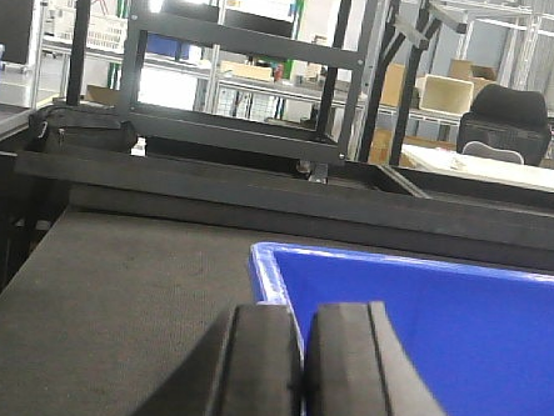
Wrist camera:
Give me the depth of the point at column 425, row 234.
(a) 130 mm
(b) 1177 mm
(c) 565 mm
(d) 271 mm
(b)
What distance is there between the point at column 86, row 176 and the point at column 140, row 124?
(a) 250 mm
(b) 781 mm
(c) 442 mm
(b)
Hey, which is nearer the camera, the point at column 330, row 342 or the point at column 530, row 366?
(a) the point at column 330, row 342
(b) the point at column 530, row 366
(a)
How far is the point at column 39, row 269 from where the picture was taken?
(a) 376 mm
(b) 792 mm
(b)
